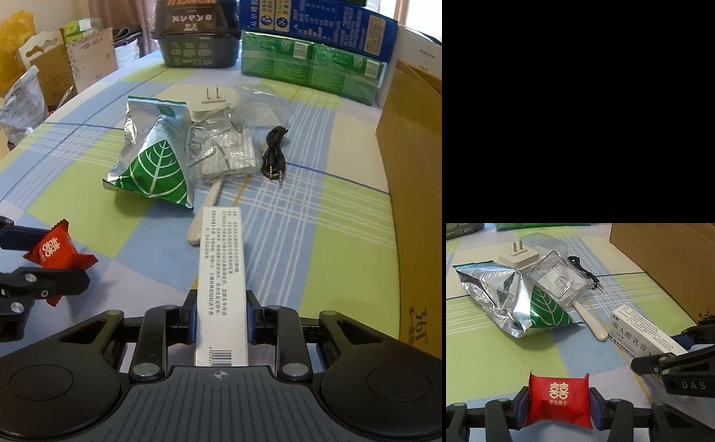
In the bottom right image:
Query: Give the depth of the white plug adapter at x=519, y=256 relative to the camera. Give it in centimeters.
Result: Around 29.0 cm
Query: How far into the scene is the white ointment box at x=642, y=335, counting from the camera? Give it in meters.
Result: Around 0.196 m
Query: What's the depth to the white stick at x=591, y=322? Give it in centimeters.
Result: Around 24.4 cm
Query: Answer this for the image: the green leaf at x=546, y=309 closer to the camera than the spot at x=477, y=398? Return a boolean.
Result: False
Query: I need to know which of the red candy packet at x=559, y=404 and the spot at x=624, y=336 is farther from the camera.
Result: The spot at x=624, y=336
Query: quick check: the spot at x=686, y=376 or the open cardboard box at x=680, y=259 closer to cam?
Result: The spot at x=686, y=376
